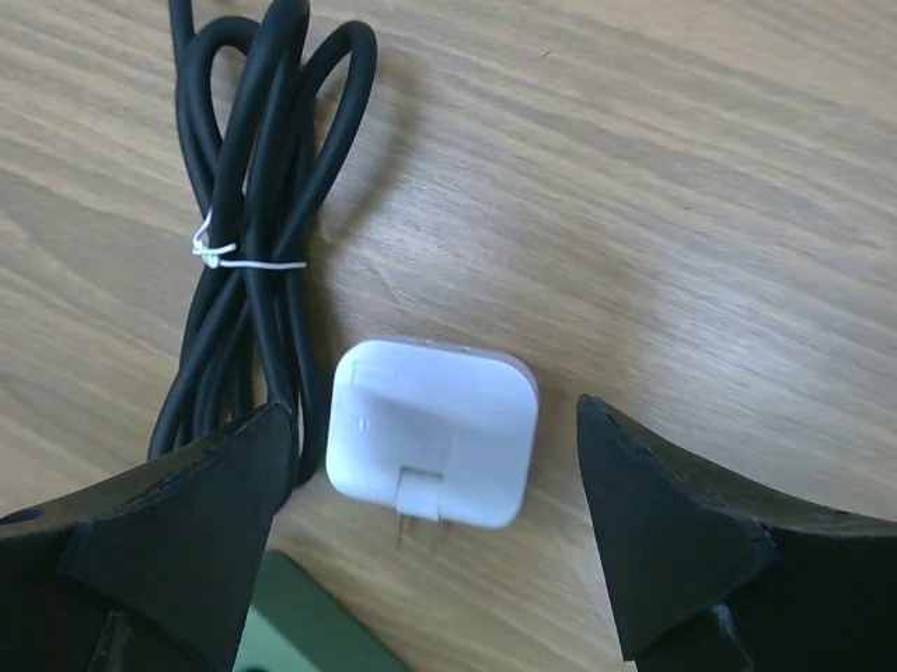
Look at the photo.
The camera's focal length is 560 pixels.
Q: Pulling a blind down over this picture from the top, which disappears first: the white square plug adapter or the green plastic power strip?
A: the white square plug adapter
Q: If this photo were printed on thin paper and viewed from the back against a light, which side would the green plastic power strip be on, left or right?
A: right
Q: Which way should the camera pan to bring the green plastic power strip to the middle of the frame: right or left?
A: left
